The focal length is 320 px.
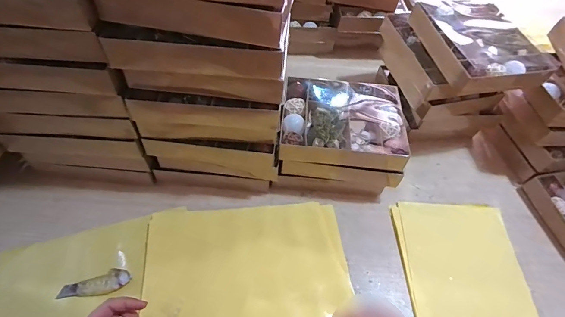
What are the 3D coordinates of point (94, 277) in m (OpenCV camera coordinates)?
(-0.281, 0.178, 0.478)

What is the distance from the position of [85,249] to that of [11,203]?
17.6cm

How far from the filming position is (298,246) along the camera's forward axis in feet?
1.649

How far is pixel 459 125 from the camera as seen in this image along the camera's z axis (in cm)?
66.6

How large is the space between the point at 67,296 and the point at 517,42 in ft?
2.745

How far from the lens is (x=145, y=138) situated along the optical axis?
48.8 centimetres

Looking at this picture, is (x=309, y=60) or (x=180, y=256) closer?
(x=180, y=256)

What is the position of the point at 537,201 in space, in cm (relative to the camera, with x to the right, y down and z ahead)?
(47.1, 8.0, 59.0)

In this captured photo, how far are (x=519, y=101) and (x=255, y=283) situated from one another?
1.990ft

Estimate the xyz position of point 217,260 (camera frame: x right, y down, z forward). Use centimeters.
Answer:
(-10.2, 16.0, 50.1)

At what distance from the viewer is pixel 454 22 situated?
565 millimetres

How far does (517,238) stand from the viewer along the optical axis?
0.565 meters

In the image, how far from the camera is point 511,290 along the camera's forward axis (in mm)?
484

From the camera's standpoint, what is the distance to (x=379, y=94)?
0.575m

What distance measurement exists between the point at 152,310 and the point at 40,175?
35.4cm

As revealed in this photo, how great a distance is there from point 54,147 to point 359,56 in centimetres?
70.1

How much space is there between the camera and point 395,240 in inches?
21.50

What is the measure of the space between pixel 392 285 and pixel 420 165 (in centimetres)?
25.1

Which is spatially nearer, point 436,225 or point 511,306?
point 511,306

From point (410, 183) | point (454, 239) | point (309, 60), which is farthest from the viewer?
point (309, 60)

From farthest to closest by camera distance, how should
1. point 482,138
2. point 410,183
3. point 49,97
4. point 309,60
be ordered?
point 309,60
point 482,138
point 410,183
point 49,97

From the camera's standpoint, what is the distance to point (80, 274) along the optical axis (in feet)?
1.581
